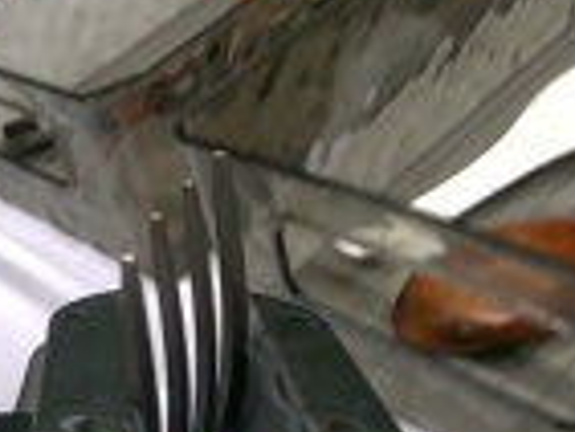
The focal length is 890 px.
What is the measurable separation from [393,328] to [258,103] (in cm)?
7.5

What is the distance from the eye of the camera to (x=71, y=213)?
322 millimetres

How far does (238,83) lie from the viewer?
0.834 feet

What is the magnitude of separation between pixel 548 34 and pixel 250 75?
0.526 feet

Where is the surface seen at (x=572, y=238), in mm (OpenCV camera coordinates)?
(76, 7, 269)

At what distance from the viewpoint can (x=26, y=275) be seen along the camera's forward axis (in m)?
0.326

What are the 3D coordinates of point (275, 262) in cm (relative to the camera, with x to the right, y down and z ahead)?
(-0.4, 1.3, 24.1)

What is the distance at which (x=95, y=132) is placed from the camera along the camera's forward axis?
0.880ft

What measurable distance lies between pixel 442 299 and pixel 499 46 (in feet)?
0.424

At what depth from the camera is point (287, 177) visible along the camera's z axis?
21.4cm

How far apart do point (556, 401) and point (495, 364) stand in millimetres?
19

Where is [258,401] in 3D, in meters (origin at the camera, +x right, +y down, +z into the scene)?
(-0.003, 0.018, 0.087)

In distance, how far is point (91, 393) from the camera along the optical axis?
7.5cm

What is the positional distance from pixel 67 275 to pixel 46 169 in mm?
41

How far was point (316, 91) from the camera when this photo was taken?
0.281m

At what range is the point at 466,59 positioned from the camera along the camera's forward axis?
1.109 feet

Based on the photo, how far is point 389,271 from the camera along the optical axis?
29.1 centimetres
